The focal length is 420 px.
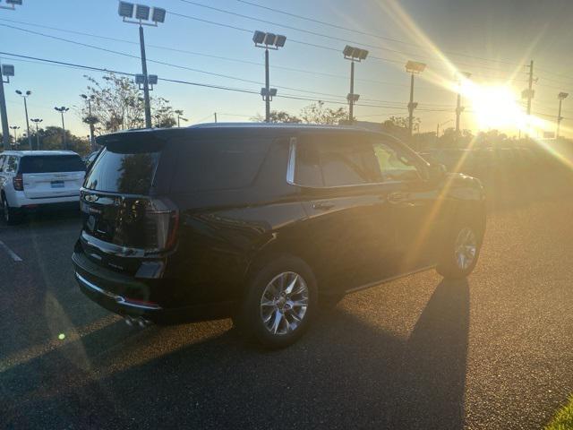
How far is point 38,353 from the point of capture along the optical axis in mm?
3551

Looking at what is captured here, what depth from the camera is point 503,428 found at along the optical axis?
2549mm

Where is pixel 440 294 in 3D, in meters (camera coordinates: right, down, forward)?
(1.77, 0.91, 4.86)

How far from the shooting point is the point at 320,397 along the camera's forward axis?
2.90m

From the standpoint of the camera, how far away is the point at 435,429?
255 centimetres

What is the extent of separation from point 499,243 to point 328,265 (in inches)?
189

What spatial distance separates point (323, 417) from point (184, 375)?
113cm

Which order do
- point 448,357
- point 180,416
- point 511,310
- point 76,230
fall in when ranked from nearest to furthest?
point 180,416 → point 448,357 → point 511,310 → point 76,230

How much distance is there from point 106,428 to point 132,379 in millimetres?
568

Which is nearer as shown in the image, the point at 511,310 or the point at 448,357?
the point at 448,357

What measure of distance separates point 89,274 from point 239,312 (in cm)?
126

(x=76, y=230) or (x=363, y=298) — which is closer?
(x=363, y=298)

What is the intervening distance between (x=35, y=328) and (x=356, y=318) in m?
3.10

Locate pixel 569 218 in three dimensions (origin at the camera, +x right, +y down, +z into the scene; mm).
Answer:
(6547, 72, 9789)

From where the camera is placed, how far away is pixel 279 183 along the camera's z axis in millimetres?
3512

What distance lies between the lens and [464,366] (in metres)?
3.27

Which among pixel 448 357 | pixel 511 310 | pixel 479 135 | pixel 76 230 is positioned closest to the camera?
pixel 448 357

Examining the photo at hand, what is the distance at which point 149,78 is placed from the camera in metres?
31.6

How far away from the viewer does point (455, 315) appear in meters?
4.25

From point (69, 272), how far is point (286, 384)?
410 centimetres

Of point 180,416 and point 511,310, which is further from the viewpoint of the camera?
point 511,310

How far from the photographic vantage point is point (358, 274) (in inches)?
163

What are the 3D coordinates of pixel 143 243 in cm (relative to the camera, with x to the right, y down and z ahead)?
(-102, 20, 302)
